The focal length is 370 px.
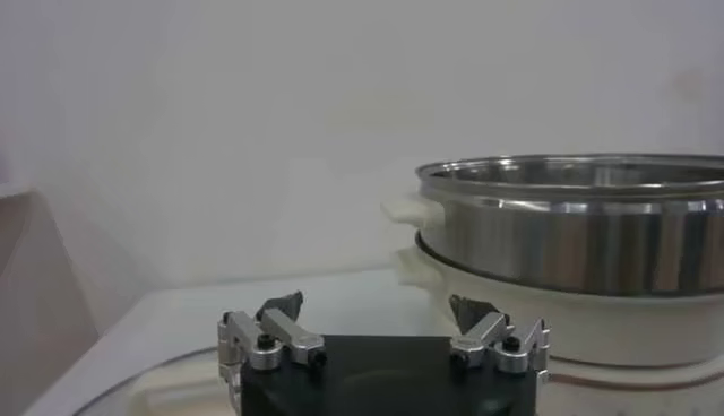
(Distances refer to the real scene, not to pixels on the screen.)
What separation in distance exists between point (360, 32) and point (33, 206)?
0.626 metres

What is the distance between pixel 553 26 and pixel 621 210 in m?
0.565

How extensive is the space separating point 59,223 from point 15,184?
3.40 inches

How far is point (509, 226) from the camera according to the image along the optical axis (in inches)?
10.89

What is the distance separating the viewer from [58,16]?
1.850 ft

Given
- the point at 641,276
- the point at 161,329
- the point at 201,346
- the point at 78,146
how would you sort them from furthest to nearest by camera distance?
the point at 78,146 > the point at 161,329 > the point at 201,346 > the point at 641,276

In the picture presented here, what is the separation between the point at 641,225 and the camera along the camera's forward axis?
0.798 ft

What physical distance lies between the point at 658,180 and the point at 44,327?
982 mm

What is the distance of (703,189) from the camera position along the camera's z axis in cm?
24.3

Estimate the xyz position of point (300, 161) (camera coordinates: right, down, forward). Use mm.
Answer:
(-113, -86, 662)

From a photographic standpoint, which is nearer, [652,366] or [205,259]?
[652,366]

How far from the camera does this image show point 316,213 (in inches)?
27.04

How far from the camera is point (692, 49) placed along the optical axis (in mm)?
709

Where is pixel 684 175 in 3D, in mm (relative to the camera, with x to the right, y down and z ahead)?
(320, -34, 366)

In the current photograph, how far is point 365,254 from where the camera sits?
0.718 meters

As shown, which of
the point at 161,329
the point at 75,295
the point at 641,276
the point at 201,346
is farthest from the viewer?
the point at 75,295

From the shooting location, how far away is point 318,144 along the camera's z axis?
659mm

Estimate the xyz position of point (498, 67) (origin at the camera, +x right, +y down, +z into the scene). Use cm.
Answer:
(24.3, -25.7, 67.0)

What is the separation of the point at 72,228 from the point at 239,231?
28.1 cm

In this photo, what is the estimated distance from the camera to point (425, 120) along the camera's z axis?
0.674 m

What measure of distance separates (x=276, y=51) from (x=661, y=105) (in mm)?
741

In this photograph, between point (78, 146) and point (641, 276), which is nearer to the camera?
point (641, 276)
